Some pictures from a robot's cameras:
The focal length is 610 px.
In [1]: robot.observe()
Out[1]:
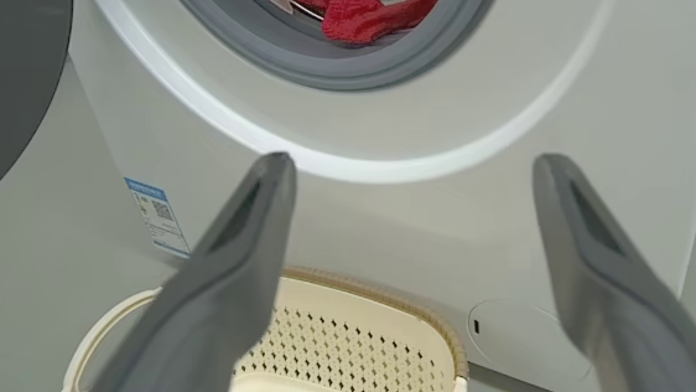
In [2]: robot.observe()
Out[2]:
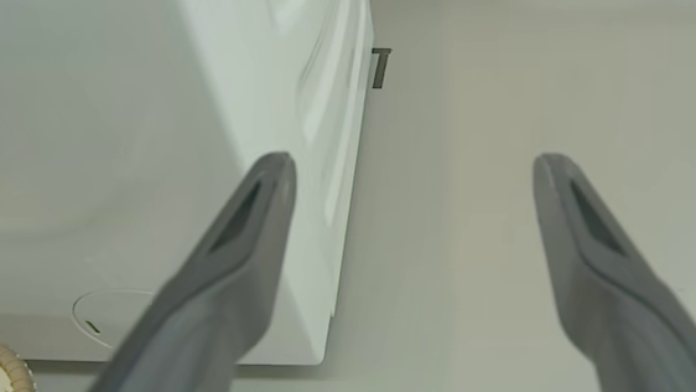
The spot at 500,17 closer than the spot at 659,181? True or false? false
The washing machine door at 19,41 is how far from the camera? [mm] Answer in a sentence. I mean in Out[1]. Its depth is about 480 millimetres.
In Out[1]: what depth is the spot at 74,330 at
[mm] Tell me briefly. About 722 millimetres from the camera.
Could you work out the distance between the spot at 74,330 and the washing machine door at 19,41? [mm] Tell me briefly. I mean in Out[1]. Estimated: 369 millimetres.
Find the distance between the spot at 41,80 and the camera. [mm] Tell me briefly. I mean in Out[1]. Estimated at 502 millimetres.
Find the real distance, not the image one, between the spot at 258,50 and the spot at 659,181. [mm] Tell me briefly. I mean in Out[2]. Around 456 millimetres, point to point.
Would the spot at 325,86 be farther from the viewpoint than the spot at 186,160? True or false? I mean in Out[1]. false
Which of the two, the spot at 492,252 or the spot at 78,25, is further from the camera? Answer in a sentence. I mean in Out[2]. That's the spot at 492,252.
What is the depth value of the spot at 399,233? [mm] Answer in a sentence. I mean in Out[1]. The camera is 517 millimetres from the spot at 399,233.
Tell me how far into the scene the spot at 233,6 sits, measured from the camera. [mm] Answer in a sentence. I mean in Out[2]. It's 289 millimetres away.
